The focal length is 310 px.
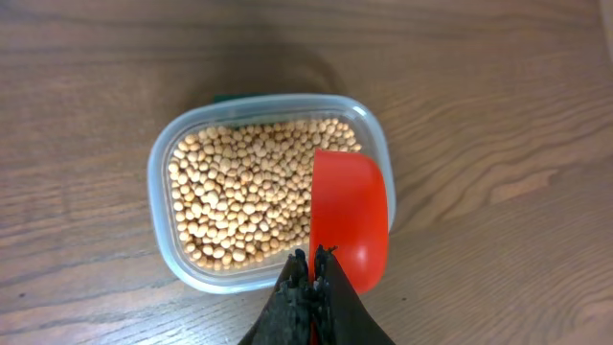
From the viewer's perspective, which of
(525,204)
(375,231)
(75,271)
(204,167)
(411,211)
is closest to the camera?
(375,231)

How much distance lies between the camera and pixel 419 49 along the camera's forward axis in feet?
1.08

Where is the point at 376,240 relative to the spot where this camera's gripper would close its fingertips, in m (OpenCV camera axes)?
(0.027, -0.010, 0.017)

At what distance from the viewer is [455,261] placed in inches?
12.92

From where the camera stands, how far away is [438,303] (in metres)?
0.32

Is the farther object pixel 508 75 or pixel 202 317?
pixel 508 75

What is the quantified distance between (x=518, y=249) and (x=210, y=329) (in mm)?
344

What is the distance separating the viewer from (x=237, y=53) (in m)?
0.27

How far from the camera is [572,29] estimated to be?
411 millimetres

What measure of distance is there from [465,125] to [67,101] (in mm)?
374

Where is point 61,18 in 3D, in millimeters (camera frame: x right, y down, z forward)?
(-181, -114, 231)

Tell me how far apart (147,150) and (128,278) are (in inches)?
3.85

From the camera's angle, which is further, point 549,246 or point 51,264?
point 549,246

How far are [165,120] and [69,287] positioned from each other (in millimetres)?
139

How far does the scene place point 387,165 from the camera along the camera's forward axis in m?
0.23

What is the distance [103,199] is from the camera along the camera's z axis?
231mm

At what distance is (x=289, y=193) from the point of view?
0.744 ft

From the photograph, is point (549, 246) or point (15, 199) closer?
point (15, 199)

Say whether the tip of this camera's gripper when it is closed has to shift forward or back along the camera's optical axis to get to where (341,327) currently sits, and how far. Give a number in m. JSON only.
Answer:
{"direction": "back", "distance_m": 0.036}

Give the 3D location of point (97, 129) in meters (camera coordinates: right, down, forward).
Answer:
(-0.156, -0.031, 0.233)

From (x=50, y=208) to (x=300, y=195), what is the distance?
0.589 feet

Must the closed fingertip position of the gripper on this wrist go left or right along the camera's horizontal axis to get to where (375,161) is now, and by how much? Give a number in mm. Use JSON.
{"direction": "right", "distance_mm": 54}

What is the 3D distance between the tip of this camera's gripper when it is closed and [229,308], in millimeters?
188

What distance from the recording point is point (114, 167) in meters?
0.23

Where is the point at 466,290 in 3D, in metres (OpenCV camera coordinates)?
(0.175, 0.129, 0.331)

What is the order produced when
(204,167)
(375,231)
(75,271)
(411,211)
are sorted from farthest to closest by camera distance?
(411,211)
(75,271)
(204,167)
(375,231)

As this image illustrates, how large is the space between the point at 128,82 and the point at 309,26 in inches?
6.55
